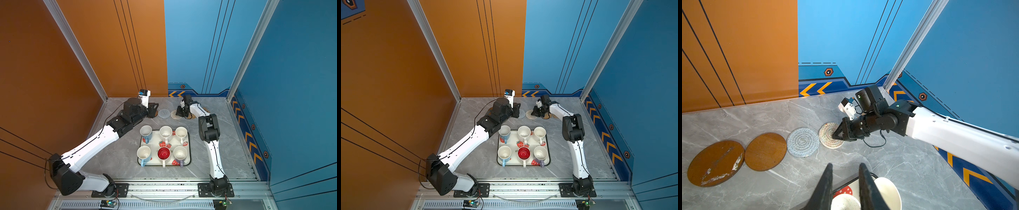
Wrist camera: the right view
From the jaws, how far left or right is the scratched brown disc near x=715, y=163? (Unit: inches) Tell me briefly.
Something like 13.4 inches left.
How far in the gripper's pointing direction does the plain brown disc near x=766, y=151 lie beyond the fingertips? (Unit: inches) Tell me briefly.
Approximately 8.0 inches.
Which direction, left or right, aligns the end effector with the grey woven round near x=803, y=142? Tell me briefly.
Left, that's it.
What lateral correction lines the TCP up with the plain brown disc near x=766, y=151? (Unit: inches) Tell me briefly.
For the plain brown disc near x=766, y=151: 9.5 inches left.
